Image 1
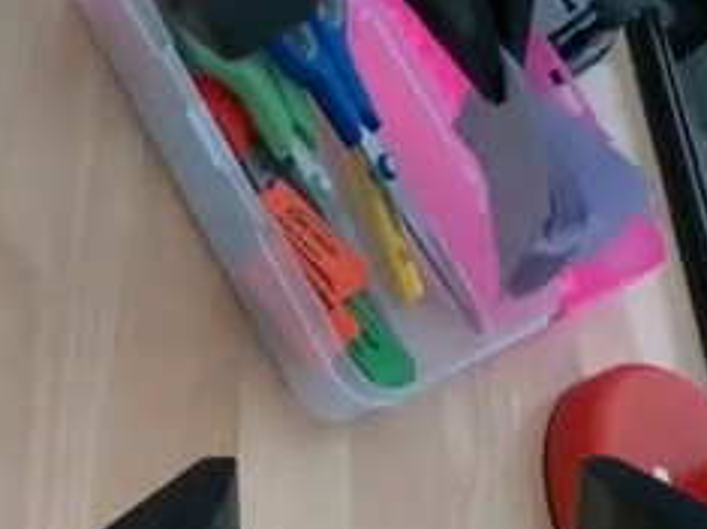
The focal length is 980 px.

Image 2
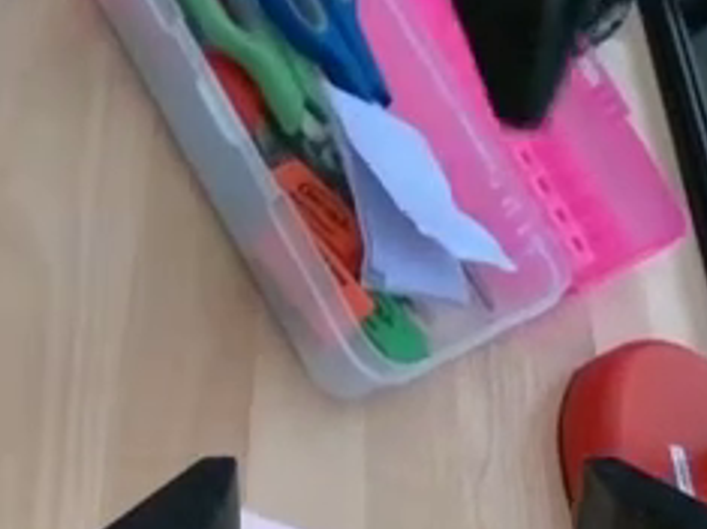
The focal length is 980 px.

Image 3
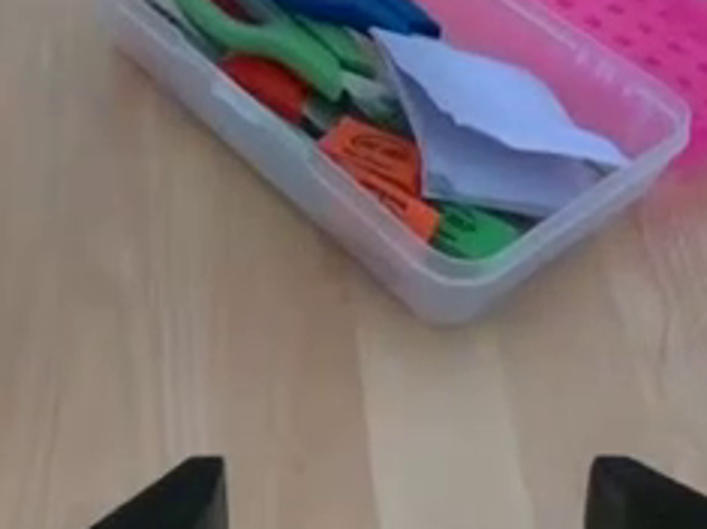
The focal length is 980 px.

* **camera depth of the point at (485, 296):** 31 centimeters.
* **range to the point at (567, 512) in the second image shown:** 39 centimeters.
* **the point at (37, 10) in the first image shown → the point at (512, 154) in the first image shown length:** 18 centimeters.
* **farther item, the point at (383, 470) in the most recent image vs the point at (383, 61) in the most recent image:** The point at (383, 61) in the most recent image.
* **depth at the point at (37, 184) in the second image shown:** 31 centimeters.
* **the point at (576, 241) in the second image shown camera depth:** 48 centimeters.
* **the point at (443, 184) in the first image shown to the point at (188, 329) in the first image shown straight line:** 14 centimeters.
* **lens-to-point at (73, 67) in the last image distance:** 39 centimeters.
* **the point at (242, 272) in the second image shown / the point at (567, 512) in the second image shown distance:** 17 centimeters.
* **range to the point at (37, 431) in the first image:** 27 centimeters.
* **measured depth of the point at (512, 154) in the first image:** 34 centimeters.
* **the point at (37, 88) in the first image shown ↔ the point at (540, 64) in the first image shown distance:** 29 centimeters.
